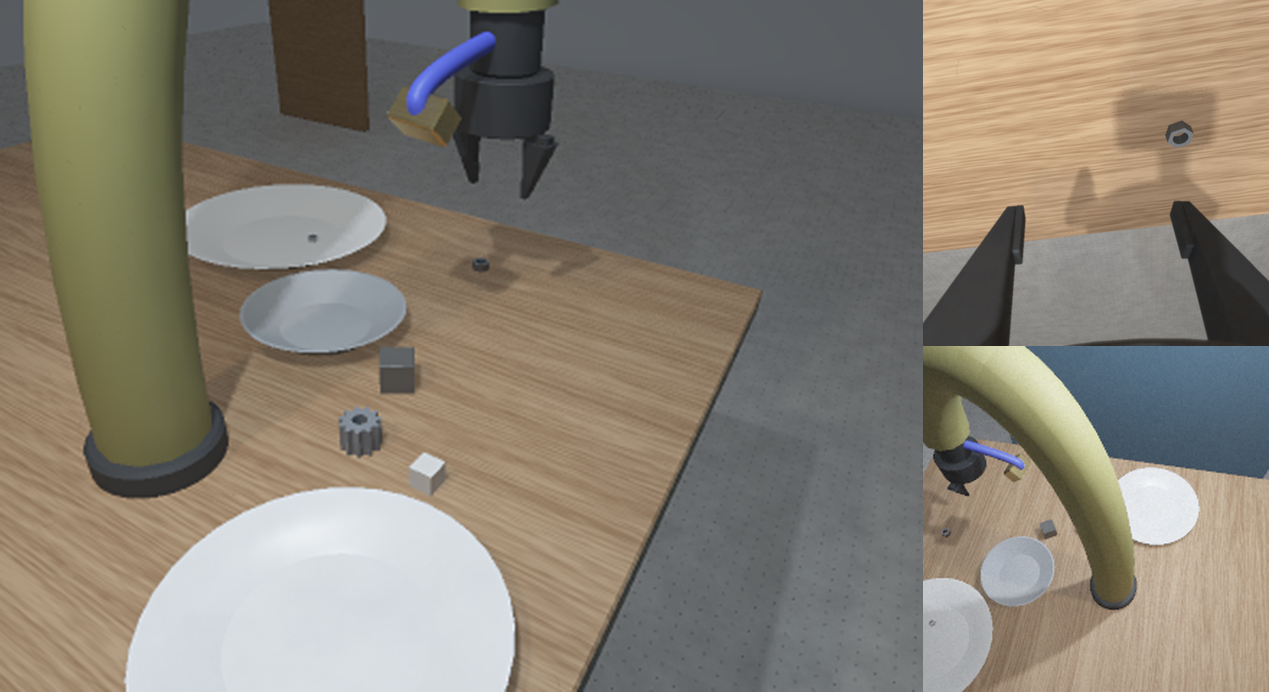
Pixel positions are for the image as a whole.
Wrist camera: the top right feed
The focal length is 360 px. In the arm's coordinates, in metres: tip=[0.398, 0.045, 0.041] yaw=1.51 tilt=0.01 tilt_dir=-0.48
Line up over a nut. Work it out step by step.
Nut: at (1181, 138)
Where the gripper would land: (1081, 31)
Offset right in the picture ≈ 0.072 m
Offset up in the picture ≈ -0.079 m
Picture right, in the arm's axes = (cos(yaw), sin(yaw)) = (cos(1.51), sin(1.51)) = (0.061, 0.998)
Picture up, in the arm's axes = (-sin(yaw), cos(yaw)) = (-0.998, 0.061)
Move = offset right × picture right + offset up × picture up = 0.072 × (0.061, 0.998) + (-0.079) × (-0.998, 0.061) = (0.083, 0.067) m
Target = tip + move = (0.398, 0.045) + (0.083, 0.067) = (0.481, 0.112) m
Distance to move = √(0.083² + 0.067²) = 0.107 m
Lined up already (within 0.02 m)? 0.107 ≥ 0.02, so no
